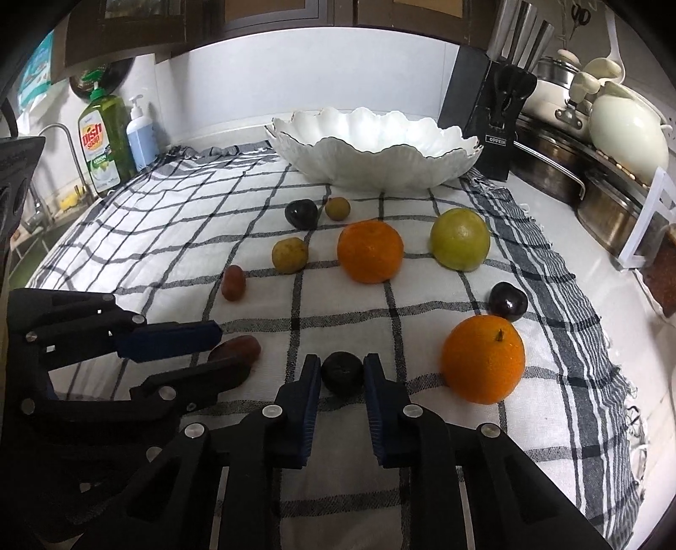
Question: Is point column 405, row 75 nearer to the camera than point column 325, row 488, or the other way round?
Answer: point column 325, row 488

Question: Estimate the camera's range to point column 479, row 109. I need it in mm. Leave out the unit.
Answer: 276

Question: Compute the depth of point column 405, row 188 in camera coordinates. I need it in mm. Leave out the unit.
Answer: 256

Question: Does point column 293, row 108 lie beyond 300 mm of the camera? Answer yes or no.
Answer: Yes.

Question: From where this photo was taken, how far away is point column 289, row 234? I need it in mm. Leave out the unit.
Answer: 218

